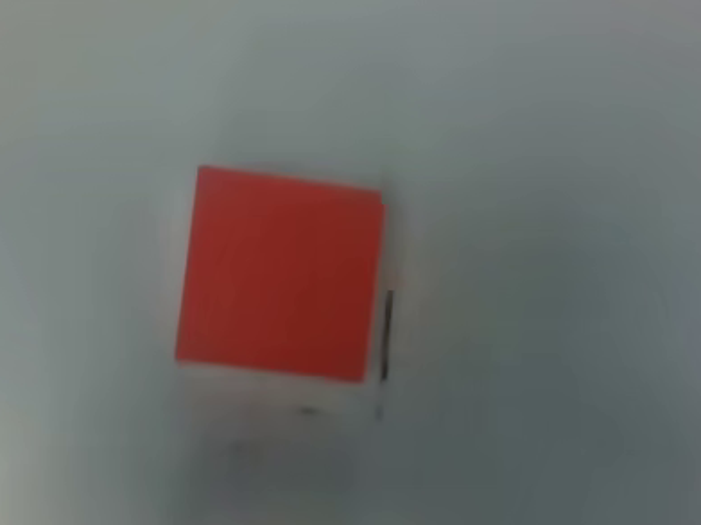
the spot at pixel [630, 113] camera range ... 29 cm
the spot at pixel [201, 294]-the spot at pixel [291, 106] closer to camera ... The spot at pixel [201, 294]
the spot at pixel [311, 11] distance from lens ... 28 cm
depth to the spot at pixel [527, 484] ... 27 cm
